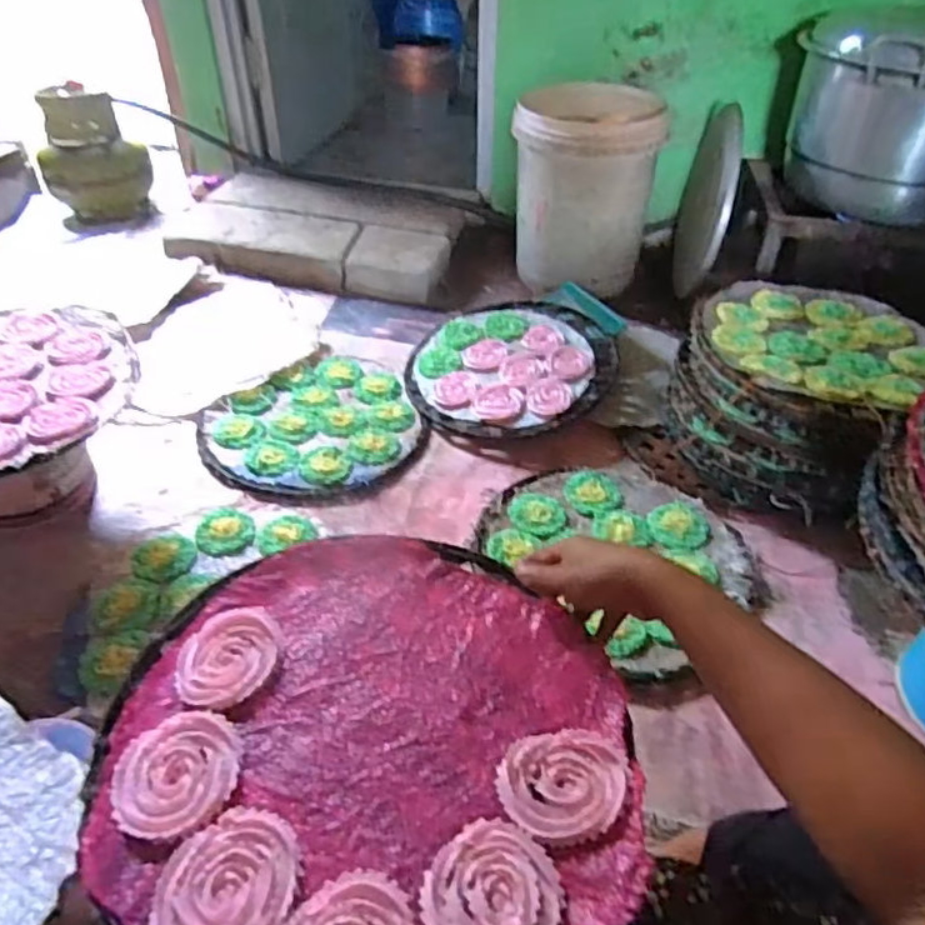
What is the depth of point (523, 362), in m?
1.223
